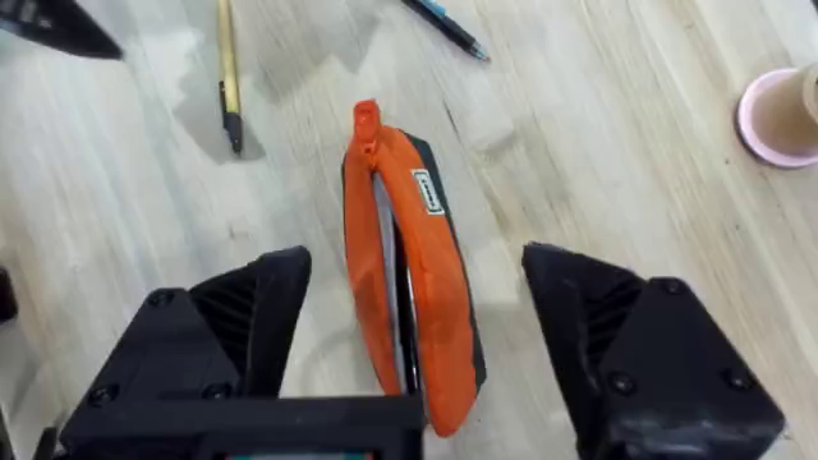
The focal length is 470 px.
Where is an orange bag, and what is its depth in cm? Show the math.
Pixel: (404, 262)
Edge pixels: (370, 101), (441, 435)
Size in pixels = √((441 − 370)² + (435 − 101)²) = 341 px
Actual size ≈ 22.3 cm
Distance = focal length × actual size ÷ size in pixels = 470 × 22.3 ÷ 341 = 30.7 cm
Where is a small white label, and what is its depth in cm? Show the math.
Pixel: (422, 174)
Edge pixels: (419, 169), (437, 214)
Size in pixels = √((437 − 419)² + (214 − 169)²) = 48 px
Actual size ≈ 3.7 cm
Distance = focal length × actual size ÷ size in pixels = 470 × 3.7 ÷ 48 = 36.2 cm
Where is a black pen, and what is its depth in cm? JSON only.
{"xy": [447, 26], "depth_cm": 39.6}
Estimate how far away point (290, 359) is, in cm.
38.8
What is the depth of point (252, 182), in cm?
40.3
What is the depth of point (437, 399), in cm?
29.1
